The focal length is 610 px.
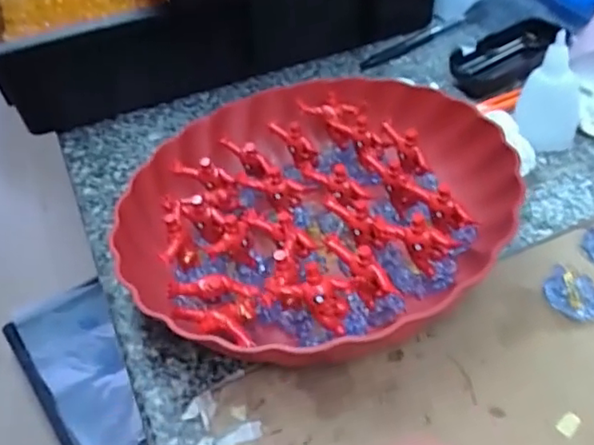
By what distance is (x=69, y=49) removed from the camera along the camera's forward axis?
0.478 m

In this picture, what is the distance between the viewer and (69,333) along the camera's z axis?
4.037ft

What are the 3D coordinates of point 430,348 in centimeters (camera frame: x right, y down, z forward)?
(7.3, 6.9, 33.1)

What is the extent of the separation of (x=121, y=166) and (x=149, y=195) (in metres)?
0.108

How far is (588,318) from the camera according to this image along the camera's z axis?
33.6cm

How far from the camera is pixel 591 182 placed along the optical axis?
43.3 centimetres

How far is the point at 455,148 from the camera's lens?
0.424 metres

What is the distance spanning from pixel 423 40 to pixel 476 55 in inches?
3.00

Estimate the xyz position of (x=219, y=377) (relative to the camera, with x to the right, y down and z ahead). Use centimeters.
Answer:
(-4.3, 8.7, 34.3)

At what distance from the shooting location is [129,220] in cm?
38.8

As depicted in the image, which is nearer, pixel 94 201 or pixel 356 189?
pixel 356 189

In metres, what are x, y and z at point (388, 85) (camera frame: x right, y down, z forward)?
(0.068, -0.101, 0.449)

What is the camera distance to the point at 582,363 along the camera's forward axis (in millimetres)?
318

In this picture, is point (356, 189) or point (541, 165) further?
point (541, 165)

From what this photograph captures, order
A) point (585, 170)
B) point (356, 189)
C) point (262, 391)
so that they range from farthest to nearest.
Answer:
point (585, 170)
point (356, 189)
point (262, 391)

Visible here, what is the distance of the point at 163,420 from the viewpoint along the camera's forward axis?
0.329 meters

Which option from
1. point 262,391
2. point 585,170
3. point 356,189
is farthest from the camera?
point 585,170

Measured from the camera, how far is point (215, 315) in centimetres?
32.9

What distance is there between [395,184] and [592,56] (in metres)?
0.265

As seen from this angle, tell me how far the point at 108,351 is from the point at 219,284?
938 mm

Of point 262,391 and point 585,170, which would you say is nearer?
point 262,391

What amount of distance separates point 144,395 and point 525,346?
21.3 centimetres

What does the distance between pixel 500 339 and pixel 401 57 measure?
0.346m
